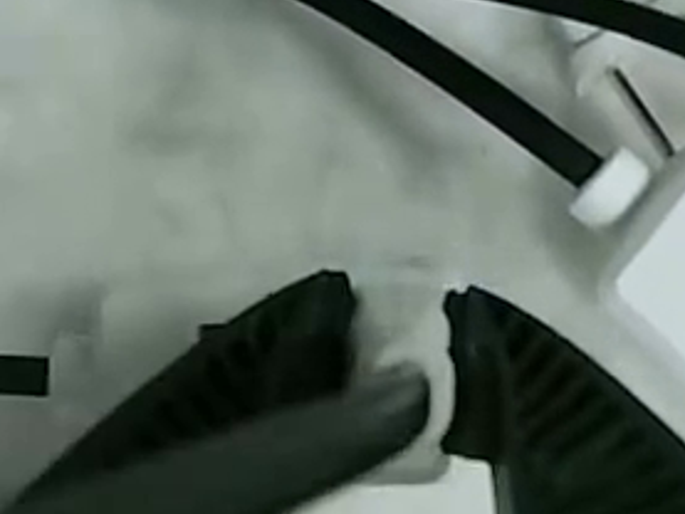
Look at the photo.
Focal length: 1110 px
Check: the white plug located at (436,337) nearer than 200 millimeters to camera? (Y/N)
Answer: Y
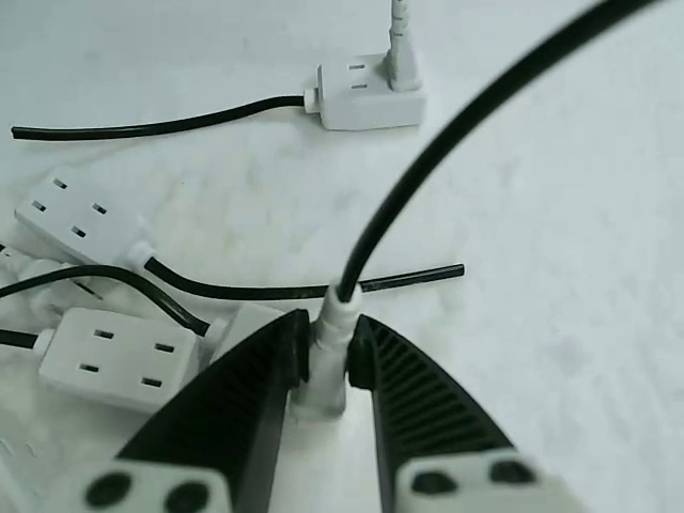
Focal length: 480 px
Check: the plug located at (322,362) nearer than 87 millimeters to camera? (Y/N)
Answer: N
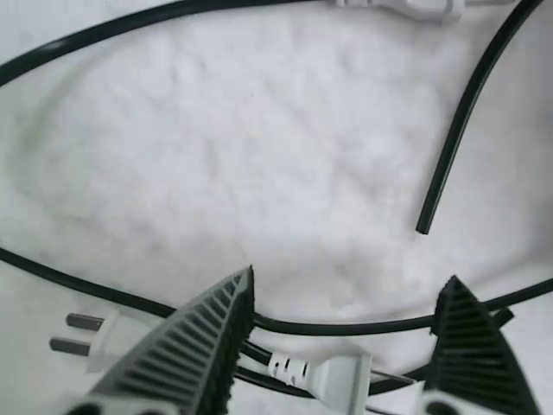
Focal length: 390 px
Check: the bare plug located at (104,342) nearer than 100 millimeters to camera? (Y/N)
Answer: N
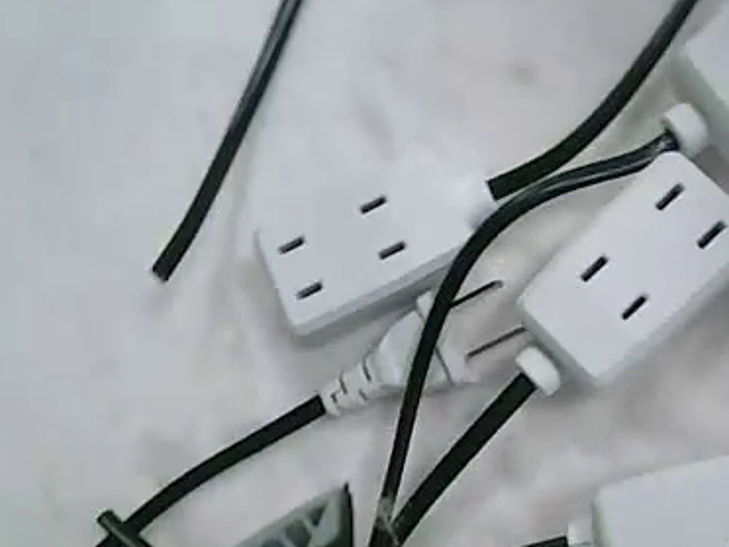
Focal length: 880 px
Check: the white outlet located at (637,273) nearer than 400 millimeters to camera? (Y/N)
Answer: Y
